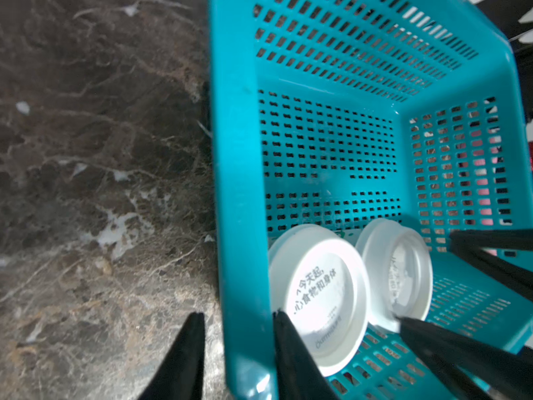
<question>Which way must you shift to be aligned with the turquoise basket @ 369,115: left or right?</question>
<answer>right</answer>
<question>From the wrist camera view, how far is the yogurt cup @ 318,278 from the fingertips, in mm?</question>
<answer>54 mm</answer>
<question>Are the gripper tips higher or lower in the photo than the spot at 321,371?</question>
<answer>higher</answer>
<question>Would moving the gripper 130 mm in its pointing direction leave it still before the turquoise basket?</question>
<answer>yes</answer>
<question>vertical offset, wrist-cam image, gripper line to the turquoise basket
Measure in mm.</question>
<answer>up by 42 mm</answer>
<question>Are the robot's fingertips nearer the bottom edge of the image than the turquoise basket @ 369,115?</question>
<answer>yes</answer>
